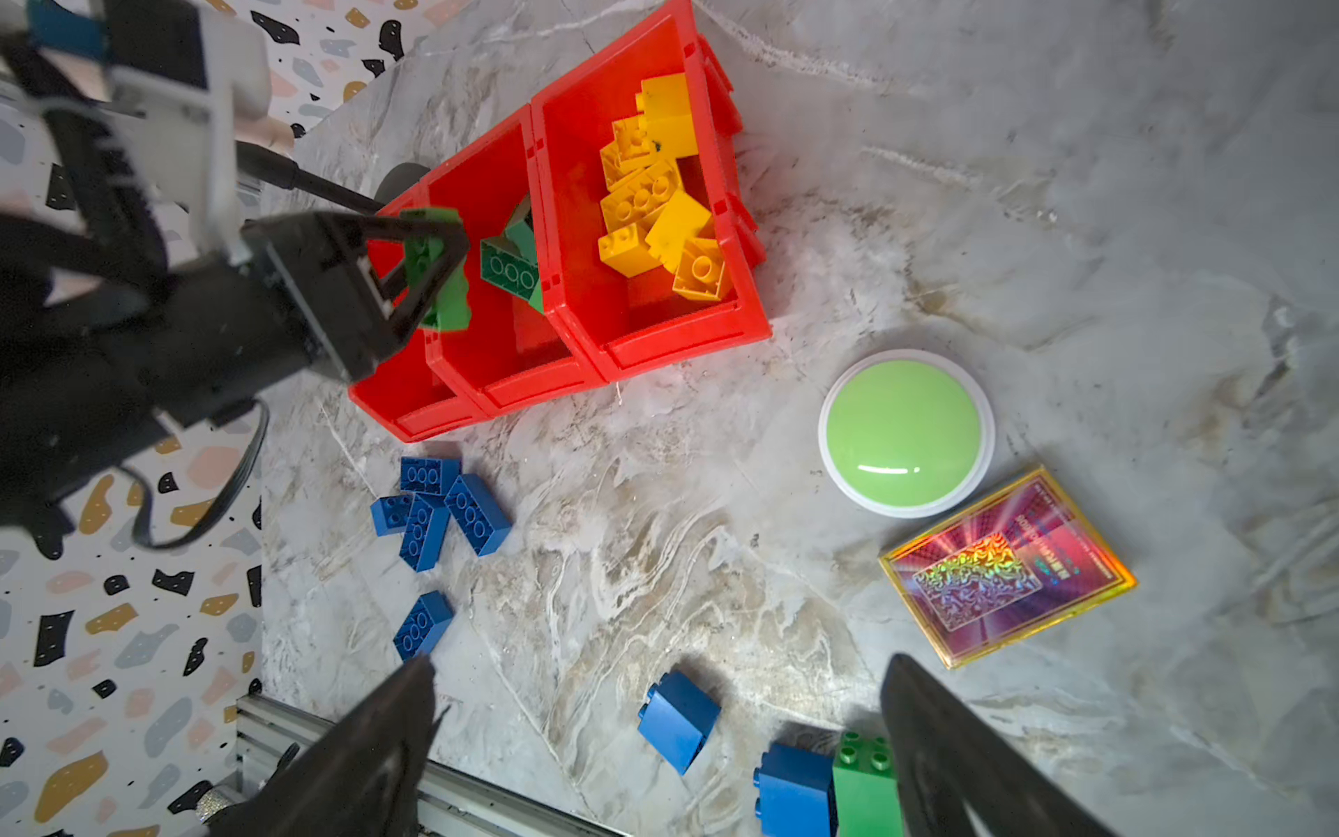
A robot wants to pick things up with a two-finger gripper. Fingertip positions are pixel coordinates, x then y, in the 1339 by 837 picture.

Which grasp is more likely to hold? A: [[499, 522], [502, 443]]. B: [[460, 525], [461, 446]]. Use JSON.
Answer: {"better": "B", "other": "finger_hits_object"}

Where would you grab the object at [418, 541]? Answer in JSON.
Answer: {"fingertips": [[454, 531], [457, 448]]}

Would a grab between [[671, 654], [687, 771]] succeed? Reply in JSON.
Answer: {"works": true}

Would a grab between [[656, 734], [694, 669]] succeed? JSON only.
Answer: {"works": true}

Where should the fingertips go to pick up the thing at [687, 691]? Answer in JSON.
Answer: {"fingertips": [[662, 761], [690, 646]]}

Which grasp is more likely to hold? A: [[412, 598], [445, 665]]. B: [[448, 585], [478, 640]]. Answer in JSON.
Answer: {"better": "A", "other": "misses"}

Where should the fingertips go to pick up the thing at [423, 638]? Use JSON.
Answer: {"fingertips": [[418, 580], [446, 668]]}

